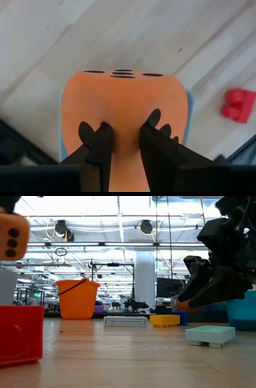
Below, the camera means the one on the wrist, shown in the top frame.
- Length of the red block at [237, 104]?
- 6.5 cm
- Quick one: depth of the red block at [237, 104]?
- 32.8 cm
